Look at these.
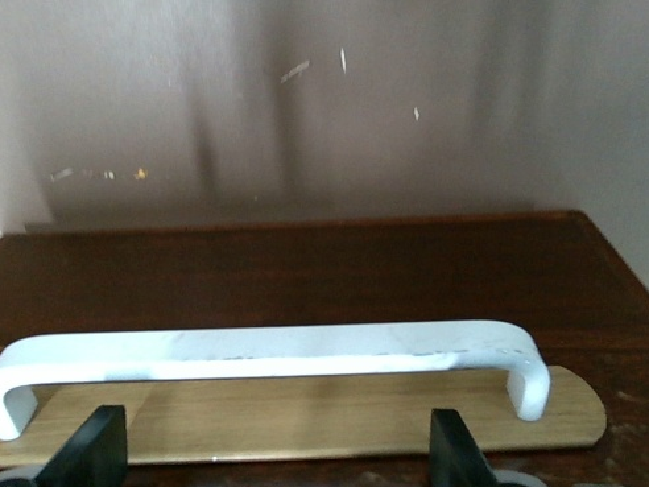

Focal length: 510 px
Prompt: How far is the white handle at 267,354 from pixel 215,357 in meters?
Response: 0.015 m.

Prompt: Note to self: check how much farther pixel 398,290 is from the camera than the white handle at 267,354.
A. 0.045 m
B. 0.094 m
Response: B

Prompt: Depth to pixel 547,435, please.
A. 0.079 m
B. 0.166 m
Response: B

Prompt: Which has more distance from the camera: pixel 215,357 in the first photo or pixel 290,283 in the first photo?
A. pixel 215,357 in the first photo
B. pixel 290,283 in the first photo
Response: B

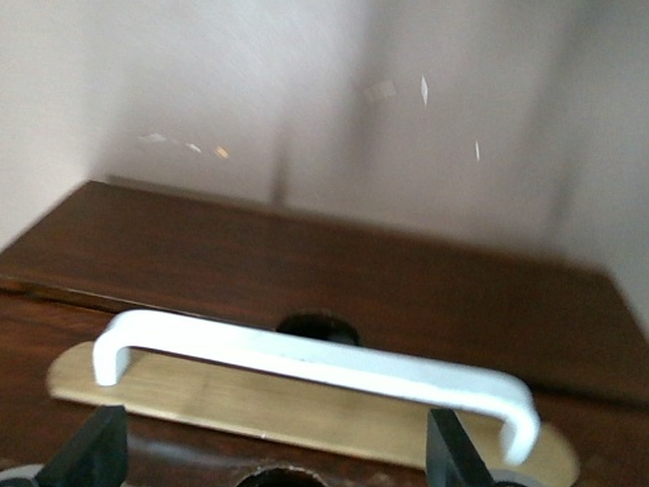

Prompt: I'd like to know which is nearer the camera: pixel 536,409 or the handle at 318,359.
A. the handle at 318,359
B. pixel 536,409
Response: A

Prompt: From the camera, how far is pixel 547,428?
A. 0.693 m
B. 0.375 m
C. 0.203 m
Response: C

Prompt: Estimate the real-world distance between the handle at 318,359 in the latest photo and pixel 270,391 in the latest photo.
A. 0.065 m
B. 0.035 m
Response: B

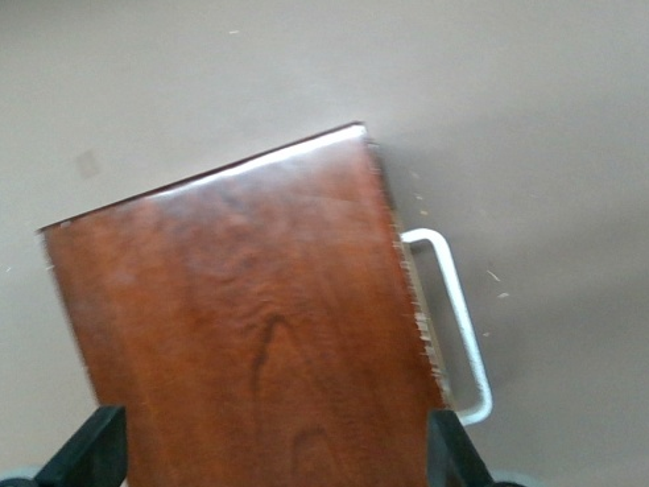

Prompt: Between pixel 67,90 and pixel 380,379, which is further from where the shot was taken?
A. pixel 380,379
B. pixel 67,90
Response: B

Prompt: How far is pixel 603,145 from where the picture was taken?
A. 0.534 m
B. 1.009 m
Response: A

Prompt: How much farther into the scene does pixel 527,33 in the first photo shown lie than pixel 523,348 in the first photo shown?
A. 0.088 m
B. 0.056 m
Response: A

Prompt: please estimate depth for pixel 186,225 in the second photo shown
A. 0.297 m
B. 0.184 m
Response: A

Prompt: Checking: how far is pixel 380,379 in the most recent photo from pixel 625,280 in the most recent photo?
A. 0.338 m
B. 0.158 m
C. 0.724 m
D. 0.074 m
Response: A

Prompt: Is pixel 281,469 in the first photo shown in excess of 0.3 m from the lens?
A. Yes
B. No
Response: B

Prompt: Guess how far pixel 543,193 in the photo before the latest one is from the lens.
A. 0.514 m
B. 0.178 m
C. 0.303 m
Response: C

